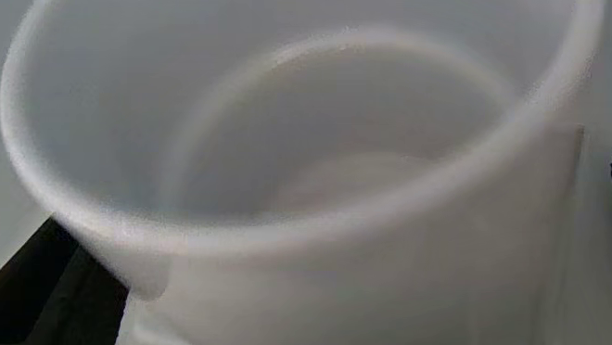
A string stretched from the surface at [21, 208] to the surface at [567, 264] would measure 14.1 centimeters.
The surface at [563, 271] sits 13.1 centimeters from the camera.
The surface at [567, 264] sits 13.1 centimeters from the camera.
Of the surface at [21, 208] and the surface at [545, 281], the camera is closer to the surface at [545, 281].
